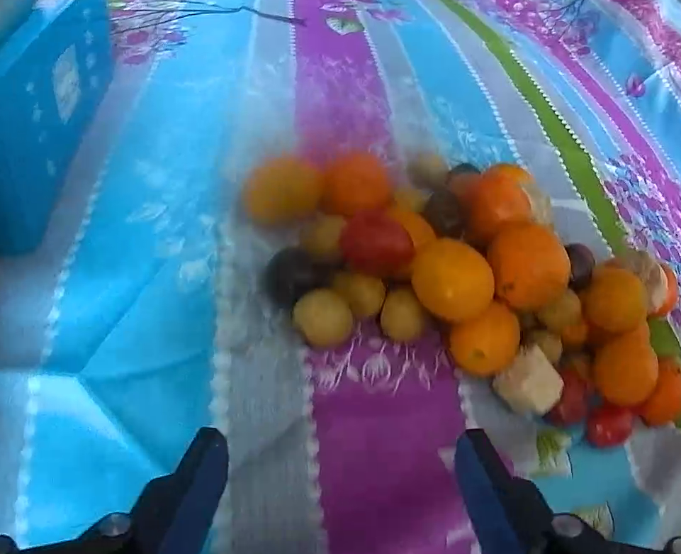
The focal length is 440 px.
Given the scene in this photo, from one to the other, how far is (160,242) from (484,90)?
0.36 meters

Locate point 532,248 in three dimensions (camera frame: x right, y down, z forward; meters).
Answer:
(0.087, -0.015, 0.186)

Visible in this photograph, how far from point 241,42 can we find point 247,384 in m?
0.30

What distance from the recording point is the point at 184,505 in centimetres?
7.6

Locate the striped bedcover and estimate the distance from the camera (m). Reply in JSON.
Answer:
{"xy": [379, 521], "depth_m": 0.148}

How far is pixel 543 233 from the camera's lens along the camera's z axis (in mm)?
190

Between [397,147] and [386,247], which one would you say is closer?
[386,247]

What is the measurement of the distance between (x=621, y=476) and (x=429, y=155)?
0.24 metres

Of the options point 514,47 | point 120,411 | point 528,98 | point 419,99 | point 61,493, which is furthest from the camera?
point 514,47

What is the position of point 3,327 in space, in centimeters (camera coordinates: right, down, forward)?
(-14.2, 1.6, 14.3)

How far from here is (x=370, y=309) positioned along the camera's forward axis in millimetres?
196

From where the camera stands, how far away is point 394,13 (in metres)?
0.48

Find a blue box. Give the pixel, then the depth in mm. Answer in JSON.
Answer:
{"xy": [37, 118], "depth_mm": 155}

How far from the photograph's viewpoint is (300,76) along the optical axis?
12.44 inches

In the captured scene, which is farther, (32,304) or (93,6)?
(93,6)

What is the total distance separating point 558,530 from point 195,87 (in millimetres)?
310

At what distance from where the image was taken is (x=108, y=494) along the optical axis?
12.3 centimetres

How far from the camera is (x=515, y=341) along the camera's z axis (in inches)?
7.51

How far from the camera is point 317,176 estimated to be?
0.719ft
